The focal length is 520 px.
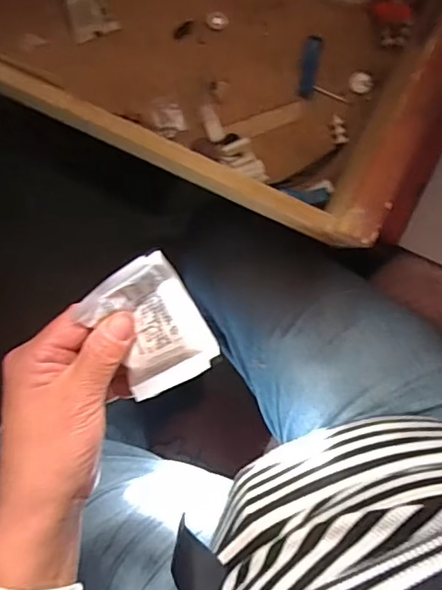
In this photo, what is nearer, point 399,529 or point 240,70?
point 399,529

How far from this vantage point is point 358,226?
13.21 inches

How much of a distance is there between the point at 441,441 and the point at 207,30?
368 mm

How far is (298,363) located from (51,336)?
9.17 inches

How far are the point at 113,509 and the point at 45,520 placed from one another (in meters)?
0.25

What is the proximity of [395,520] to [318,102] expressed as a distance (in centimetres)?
32.8

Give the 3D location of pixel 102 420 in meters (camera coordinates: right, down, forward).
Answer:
(-0.064, 0.068, 0.282)

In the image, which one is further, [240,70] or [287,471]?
[240,70]

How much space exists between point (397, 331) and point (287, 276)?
0.12m

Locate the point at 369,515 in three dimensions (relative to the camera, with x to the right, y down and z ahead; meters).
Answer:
(0.072, 0.107, 0.254)

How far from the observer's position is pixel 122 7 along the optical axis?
43.5cm

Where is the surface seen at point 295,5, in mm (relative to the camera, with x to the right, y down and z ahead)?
(63, -243, 431)

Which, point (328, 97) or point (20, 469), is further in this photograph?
point (328, 97)

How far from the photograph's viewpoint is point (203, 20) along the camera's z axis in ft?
1.41

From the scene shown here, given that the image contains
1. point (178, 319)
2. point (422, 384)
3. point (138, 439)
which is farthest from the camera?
point (138, 439)

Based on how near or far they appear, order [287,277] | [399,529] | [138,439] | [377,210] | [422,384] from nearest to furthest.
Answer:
[399,529], [377,210], [422,384], [287,277], [138,439]

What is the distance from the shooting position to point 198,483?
0.54m

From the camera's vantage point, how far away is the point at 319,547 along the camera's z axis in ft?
0.85

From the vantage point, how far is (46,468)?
26.5 cm

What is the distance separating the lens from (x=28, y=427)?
0.27 meters

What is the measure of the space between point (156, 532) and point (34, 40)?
0.45 metres

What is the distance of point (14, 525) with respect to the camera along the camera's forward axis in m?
0.26

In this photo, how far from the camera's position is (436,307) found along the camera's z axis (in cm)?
49.1
